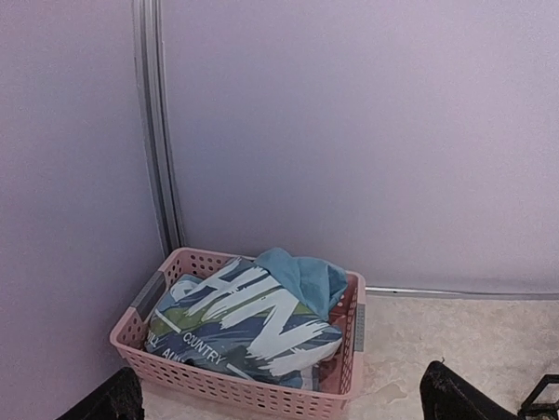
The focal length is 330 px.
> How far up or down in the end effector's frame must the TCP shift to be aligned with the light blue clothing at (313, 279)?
down 17.5 cm
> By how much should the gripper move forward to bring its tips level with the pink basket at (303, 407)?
13.8 cm
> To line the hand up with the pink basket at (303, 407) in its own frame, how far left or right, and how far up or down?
right 3.0 cm / down 23.3 cm
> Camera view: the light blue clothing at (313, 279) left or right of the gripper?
right
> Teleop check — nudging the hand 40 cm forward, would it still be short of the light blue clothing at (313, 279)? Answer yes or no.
no
